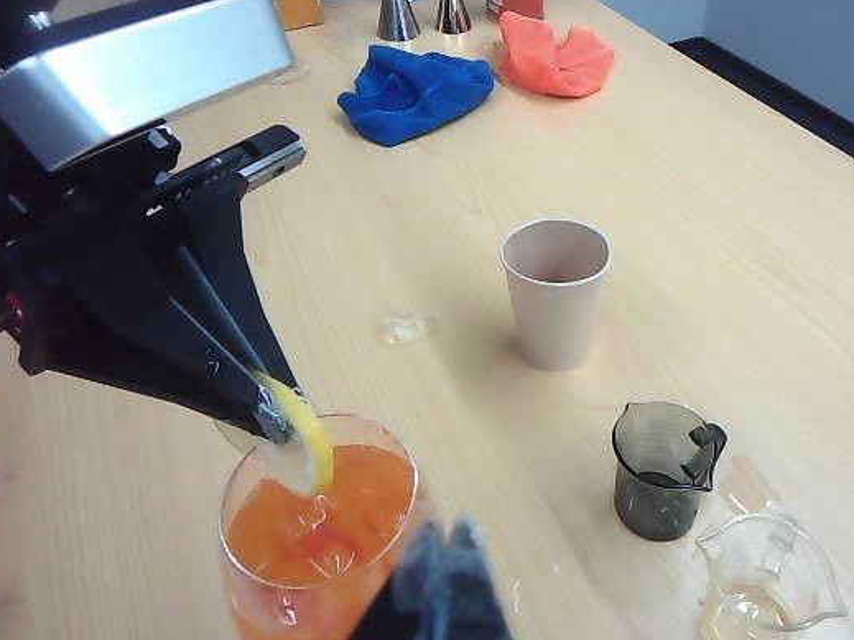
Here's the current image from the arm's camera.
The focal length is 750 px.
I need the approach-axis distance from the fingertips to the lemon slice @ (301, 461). 11.0 centimetres
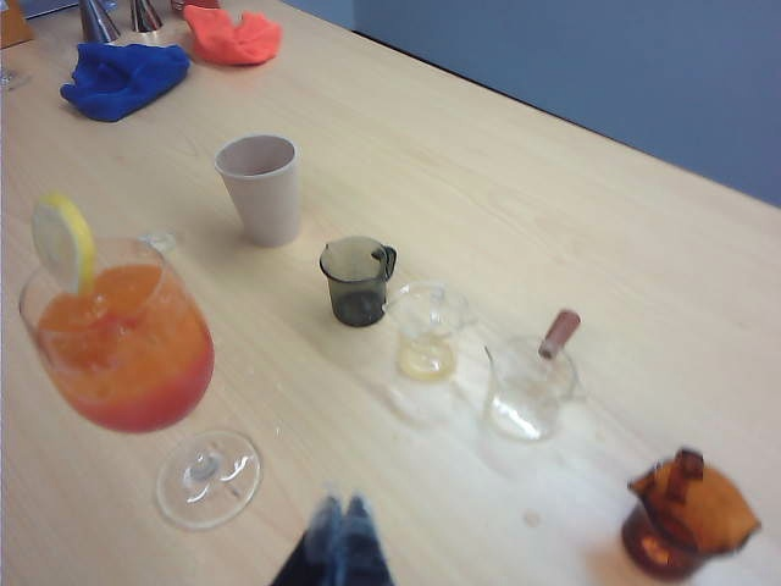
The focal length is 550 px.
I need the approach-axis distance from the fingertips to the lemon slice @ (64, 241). 16.5 centimetres
